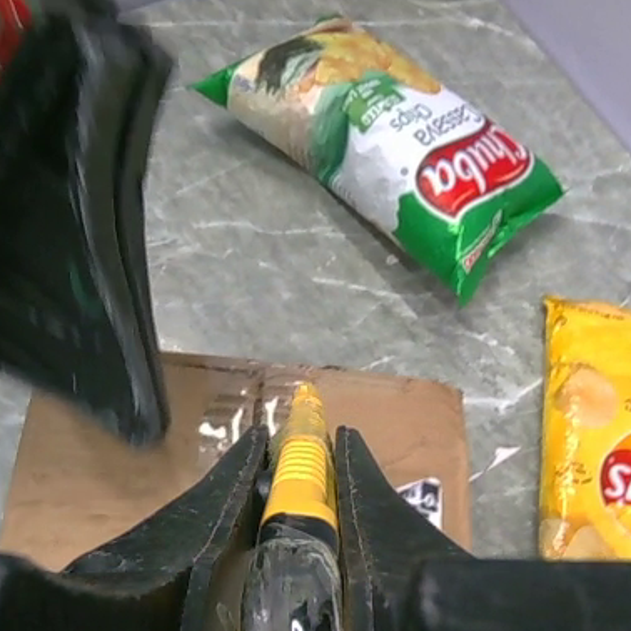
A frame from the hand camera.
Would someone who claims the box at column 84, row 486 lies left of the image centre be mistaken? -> no
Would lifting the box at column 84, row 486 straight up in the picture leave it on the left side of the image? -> yes
